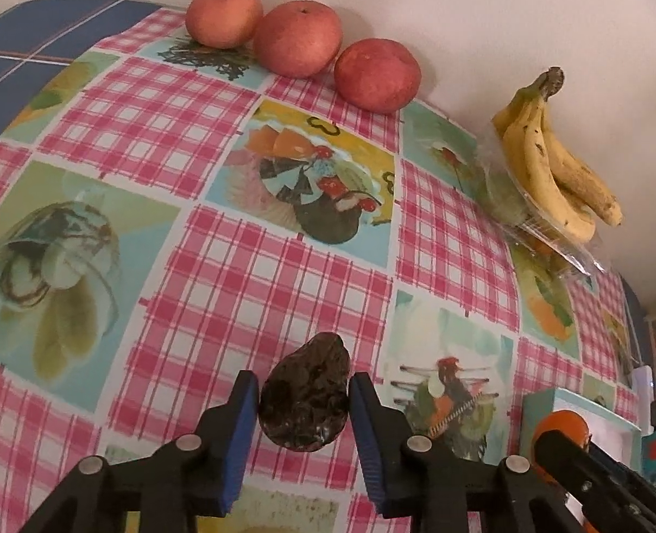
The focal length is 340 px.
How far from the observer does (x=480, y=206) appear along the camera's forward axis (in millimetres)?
290

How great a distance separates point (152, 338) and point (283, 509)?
0.332ft

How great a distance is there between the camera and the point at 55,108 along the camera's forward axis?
0.158 meters

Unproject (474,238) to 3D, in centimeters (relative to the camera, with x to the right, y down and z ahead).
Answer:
(12.1, -2.5, 25.8)

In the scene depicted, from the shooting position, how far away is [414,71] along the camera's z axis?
25.5cm

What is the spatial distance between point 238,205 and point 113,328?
3.74 inches

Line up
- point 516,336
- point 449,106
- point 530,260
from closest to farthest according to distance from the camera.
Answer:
point 516,336, point 530,260, point 449,106

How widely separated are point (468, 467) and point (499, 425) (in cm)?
16.3

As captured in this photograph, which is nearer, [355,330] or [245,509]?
[245,509]

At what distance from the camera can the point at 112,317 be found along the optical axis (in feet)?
0.429

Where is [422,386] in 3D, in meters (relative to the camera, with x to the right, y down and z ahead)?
(0.057, 0.069, 0.182)

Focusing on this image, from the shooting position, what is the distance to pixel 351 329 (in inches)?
7.02

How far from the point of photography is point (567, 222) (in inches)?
9.66

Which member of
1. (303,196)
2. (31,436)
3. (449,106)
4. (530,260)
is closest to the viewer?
(31,436)

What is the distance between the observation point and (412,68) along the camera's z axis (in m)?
0.253

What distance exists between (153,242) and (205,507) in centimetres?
13.3

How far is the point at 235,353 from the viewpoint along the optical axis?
0.488ft

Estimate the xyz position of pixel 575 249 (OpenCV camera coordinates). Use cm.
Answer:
(24.3, -2.1, 26.2)

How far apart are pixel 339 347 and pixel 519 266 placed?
225 mm

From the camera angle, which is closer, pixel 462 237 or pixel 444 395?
pixel 444 395

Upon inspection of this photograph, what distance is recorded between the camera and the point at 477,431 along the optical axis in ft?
0.607

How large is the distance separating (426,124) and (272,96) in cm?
16.9

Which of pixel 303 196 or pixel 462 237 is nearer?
pixel 303 196
